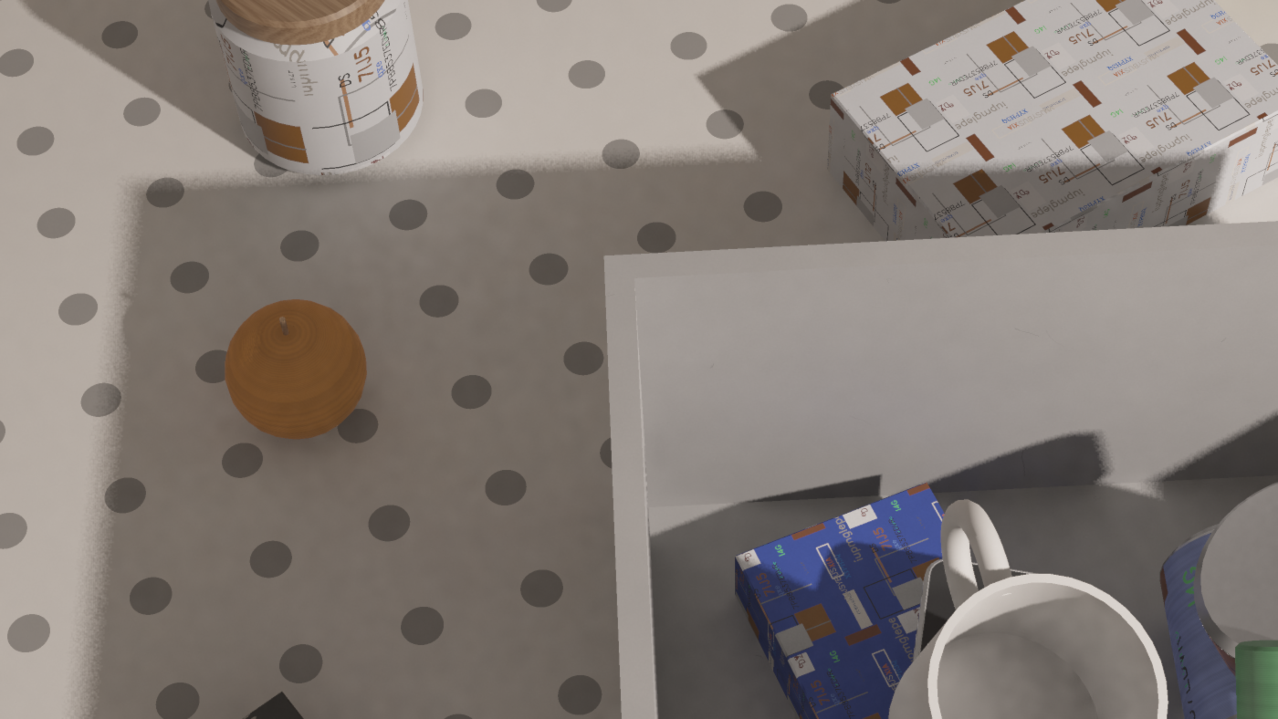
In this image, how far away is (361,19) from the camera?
1058 mm

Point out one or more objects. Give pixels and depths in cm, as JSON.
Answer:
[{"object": "mug", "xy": [1027, 643], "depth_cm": 87.3}]

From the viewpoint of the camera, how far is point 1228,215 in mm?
1103

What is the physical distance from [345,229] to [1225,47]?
1.336 ft

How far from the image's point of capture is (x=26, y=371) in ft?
3.537

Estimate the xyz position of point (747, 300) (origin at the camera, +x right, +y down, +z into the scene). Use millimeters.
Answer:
(40, -22, 901)

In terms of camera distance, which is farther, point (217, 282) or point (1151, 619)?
point (217, 282)

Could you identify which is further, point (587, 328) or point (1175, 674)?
point (587, 328)

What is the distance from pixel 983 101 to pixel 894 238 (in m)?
0.073

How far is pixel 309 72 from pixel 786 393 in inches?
10.64

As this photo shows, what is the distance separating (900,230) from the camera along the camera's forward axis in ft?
3.538

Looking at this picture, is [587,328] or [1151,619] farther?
[587,328]

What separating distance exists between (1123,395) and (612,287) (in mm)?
223

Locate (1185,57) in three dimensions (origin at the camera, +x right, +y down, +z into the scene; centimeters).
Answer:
(24.4, -13.5, 108.3)

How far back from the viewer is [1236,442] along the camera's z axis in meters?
0.999

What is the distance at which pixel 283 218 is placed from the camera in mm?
1121

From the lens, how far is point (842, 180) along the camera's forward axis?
111.4 cm

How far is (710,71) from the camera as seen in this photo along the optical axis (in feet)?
3.808
